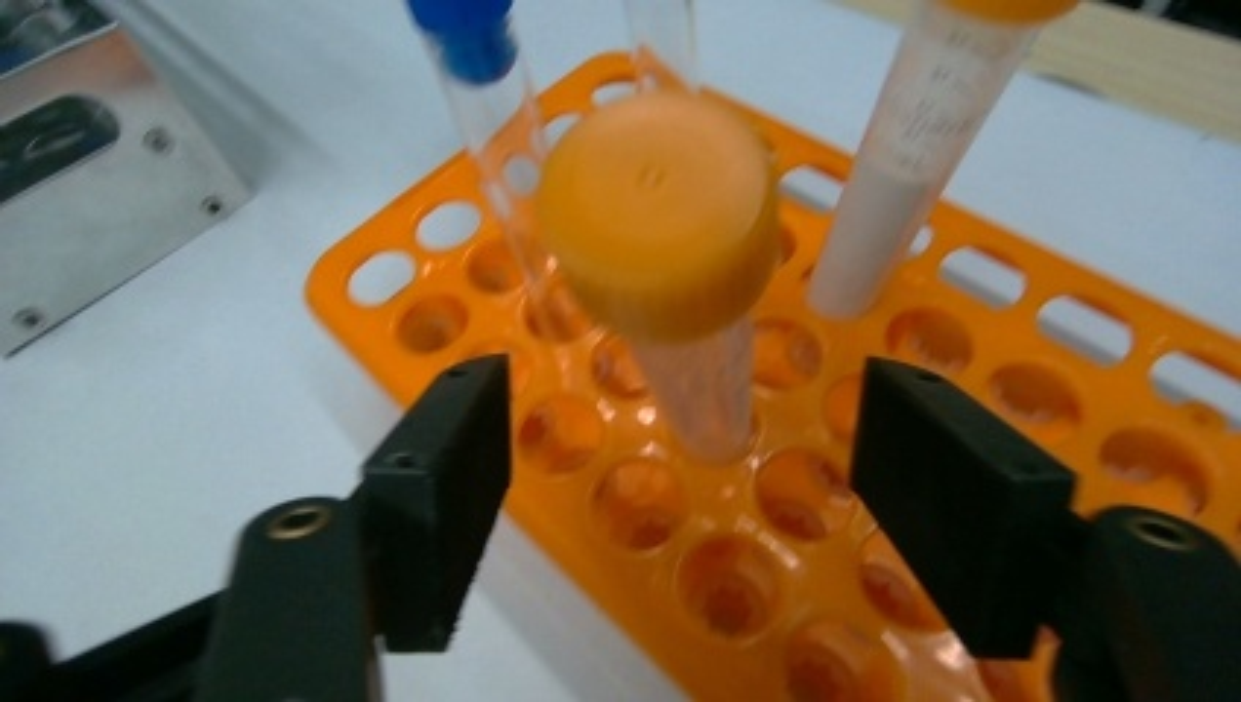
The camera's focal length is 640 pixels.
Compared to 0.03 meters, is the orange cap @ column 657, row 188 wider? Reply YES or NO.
NO.
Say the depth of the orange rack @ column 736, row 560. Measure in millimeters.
117
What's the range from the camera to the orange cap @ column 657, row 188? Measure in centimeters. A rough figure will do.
5
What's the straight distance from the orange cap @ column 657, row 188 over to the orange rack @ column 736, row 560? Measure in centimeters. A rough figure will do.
8
